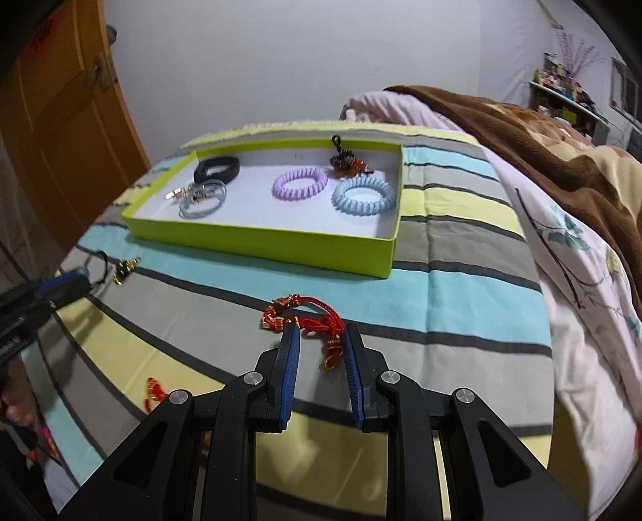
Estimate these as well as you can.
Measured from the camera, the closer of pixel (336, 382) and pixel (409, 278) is pixel (336, 382).
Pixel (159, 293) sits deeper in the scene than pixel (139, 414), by 6.6 cm.
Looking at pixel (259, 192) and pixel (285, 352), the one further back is pixel (259, 192).
